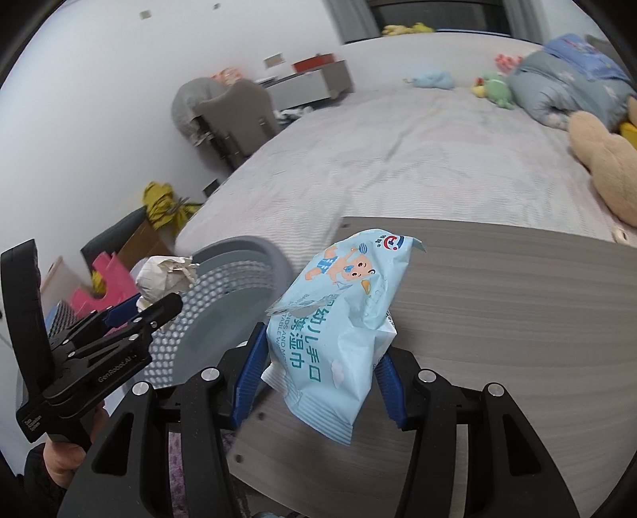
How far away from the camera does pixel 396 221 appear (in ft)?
0.909

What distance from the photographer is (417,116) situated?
76.1 cm

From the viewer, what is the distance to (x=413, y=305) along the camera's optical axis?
0.202 meters

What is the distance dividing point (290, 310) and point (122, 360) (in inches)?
4.25

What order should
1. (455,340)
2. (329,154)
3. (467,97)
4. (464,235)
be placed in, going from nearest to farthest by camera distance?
1. (455,340)
2. (464,235)
3. (329,154)
4. (467,97)

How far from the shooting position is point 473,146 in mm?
518

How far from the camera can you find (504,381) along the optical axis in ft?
0.421

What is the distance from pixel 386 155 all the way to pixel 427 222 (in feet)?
1.391

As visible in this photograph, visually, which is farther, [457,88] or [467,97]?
[457,88]

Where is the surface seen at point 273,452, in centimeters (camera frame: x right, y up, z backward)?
(-3.6, -14.8, -15.2)

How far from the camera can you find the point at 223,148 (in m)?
1.417

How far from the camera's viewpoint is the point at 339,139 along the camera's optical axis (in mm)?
780

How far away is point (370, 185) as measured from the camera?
0.522 metres

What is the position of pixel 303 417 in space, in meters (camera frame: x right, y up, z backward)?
(-0.006, -0.065, -0.091)

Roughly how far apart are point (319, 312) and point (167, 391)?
0.069 meters

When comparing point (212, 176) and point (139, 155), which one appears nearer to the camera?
point (139, 155)

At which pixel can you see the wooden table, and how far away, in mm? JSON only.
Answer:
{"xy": [497, 303], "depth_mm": 170}

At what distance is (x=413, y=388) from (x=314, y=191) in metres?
0.559
